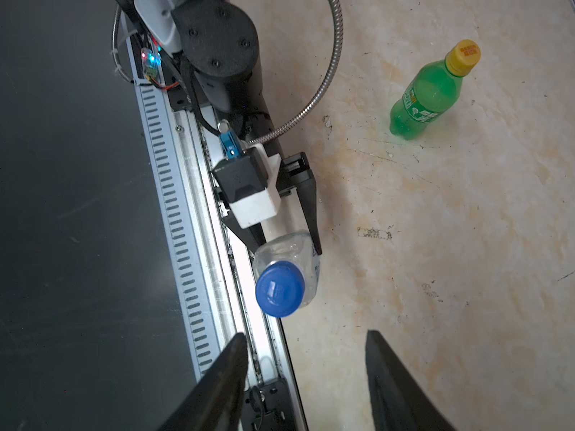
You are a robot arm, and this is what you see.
> Were the blue cap seen at [280, 288] and the bottle seen at [433, 92] swapped, would the camera then see the blue cap seen at [280, 288] to the right or left of the bottle seen at [433, 92]?
right
> Suppose the bottle seen at [433, 92] stays put and the blue cap seen at [280, 288] is blown toward it. Would the blue cap seen at [280, 288] drift to the right in the photo?
yes
> If the camera's view of one object were obstructed by the other after lining them up, which would be getting obstructed, the bottle seen at [433, 92] or the blue cap seen at [280, 288]?
the bottle
